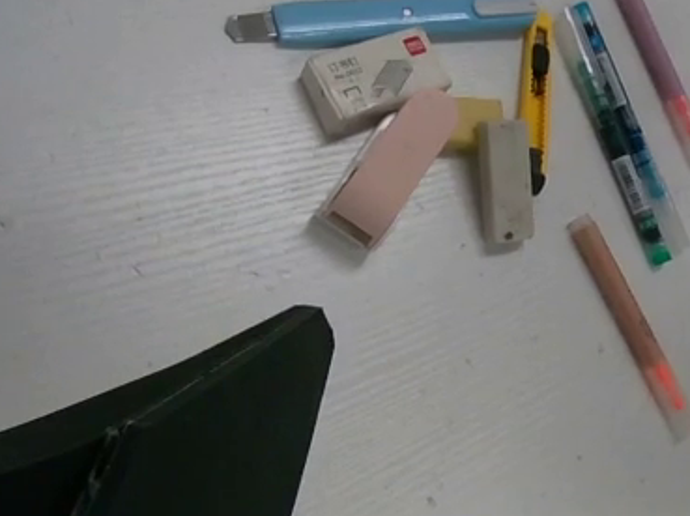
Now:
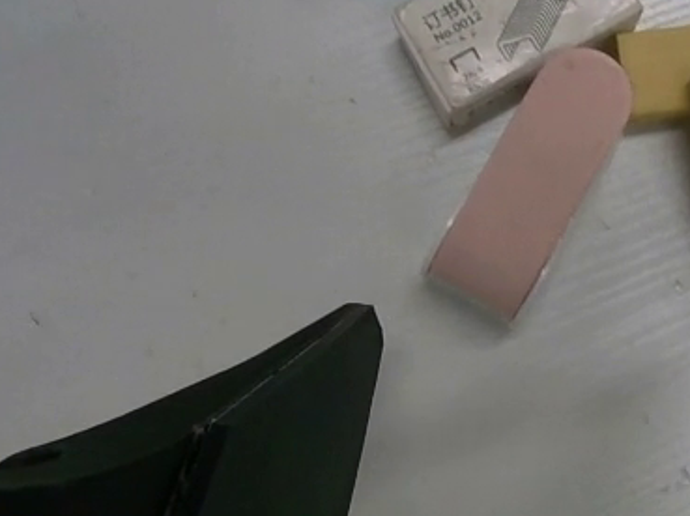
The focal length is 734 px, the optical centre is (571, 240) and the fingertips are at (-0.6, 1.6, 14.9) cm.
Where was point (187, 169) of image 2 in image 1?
[142, 135]
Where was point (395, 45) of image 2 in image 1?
[296, 82]
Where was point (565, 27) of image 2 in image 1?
[410, 85]
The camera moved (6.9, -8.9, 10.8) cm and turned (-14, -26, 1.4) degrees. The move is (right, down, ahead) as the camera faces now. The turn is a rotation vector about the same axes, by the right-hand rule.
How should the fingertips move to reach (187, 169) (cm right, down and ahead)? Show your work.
In image 1: (142, 135)
Lens distortion: small
Without the rotation = (142, 135) rotated by (14, 26, -1.4) degrees = (500, -26)
Disparity in x = 500 - 187 = 313 px
Pixels from centre = 500 - 571 = -71 px
Depth = (focal length * move right - pixels from centre * move ahead) / disparity = (734 * 6.9 - (-71) * 10.8) / 313 = (5064.6 - (-766.8)) / 313 = 5831.4 / 313 = 18.6 cm
Right of the camera = (x - centre x) * depth / focal length = (187 - 571) * 18.6 / 734 = -9.7 cm
Down from the camera = (y - centre y) * depth / focal length = (169 - 240) * 18.6 / 734 = -1.8 cm
From the fingertips = (right, down, depth) - fingertips = (-9.7, -1.8, 18.6) - (-0.6, 1.6, 14.9) = (-9.1, -3.4, 3.7) cm
Is that point where the fingertips would close? no
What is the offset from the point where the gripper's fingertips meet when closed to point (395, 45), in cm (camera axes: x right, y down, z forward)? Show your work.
In image 1: (296, 82)
Lens distortion: small
Without the rotation = (296, 82) rotated by (14, 26, -1.4) degrees = (629, -103)
Disparity in x = 629 - 395 = 234 px
Pixels from centre = 629 - 571 = 58 px
Depth = (focal length * move right - pixels from centre * move ahead) / disparity = (734 * 6.9 - 58 * 10.8) / 234 = (5064.6 - 626.4) / 234 = 4438.2 / 234 = 19.0 cm
Right of the camera = (x - centre x) * depth / focal length = (395 - 571) * 19.0 / 734 = -4.6 cm
Down from the camera = (y - centre y) * depth / focal length = (45 - 240) * 19.0 / 734 = -5.0 cm
From the fingertips = (right, down, depth) - fingertips = (-4.6, -5.0, 19.0) - (-0.6, 1.6, 14.9) = (-4.0, -6.6, 4.1) cm
Is that point where the fingertips would close? no
